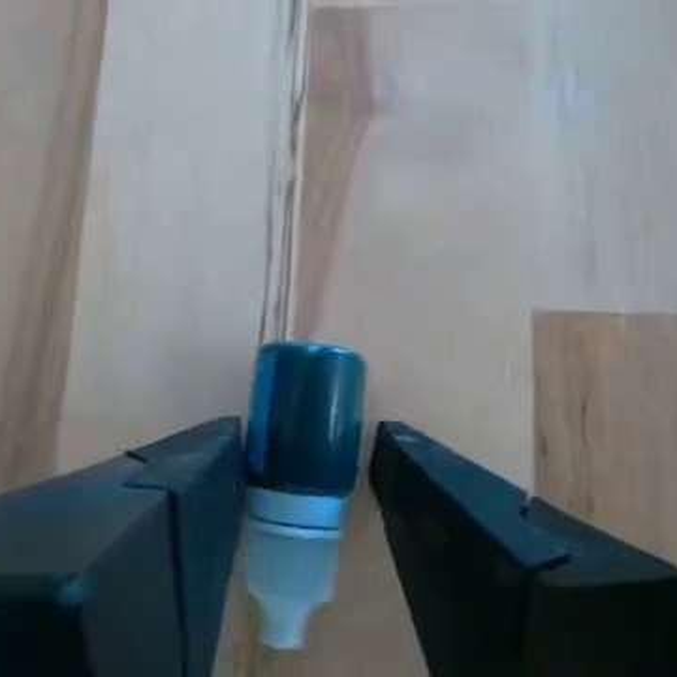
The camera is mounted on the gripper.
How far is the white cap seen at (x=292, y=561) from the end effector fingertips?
About 0.032 meters
